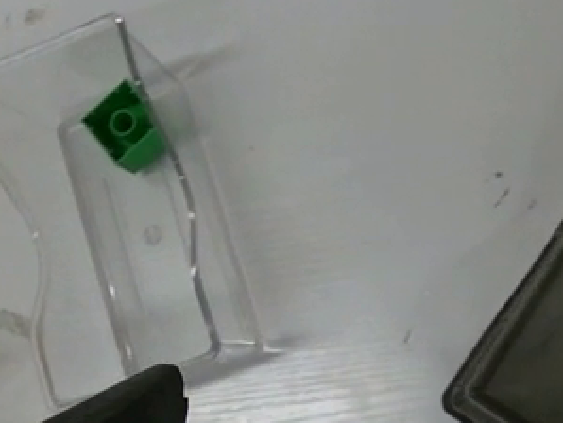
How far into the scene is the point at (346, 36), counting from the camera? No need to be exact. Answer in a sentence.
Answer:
I'd estimate 387 mm.
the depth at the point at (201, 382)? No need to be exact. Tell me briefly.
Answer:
Around 374 mm.
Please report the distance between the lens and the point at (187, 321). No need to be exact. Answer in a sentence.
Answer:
The depth is 382 mm.
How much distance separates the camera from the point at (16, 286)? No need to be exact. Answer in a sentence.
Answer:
The point at (16, 286) sits about 414 mm away.
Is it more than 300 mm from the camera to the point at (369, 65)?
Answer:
Yes.
